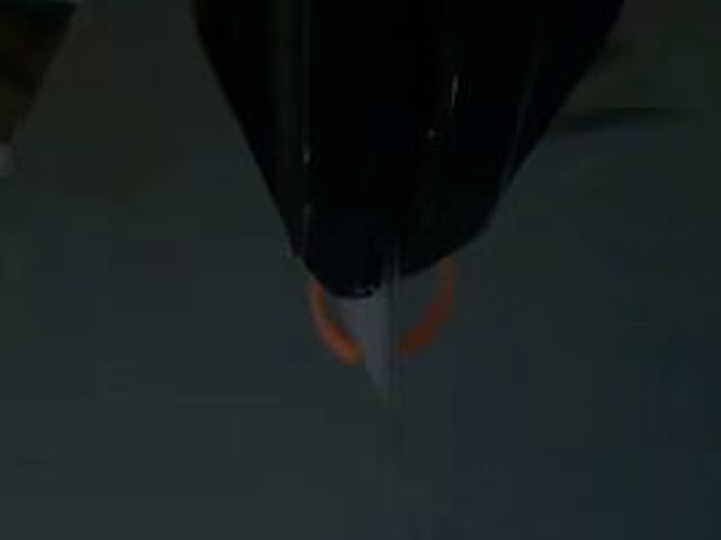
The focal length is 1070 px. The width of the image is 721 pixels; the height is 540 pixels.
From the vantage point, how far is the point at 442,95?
81 millimetres

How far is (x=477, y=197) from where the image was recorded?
0.280 ft

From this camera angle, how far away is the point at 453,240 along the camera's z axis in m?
0.089

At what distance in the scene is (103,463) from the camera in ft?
1.097
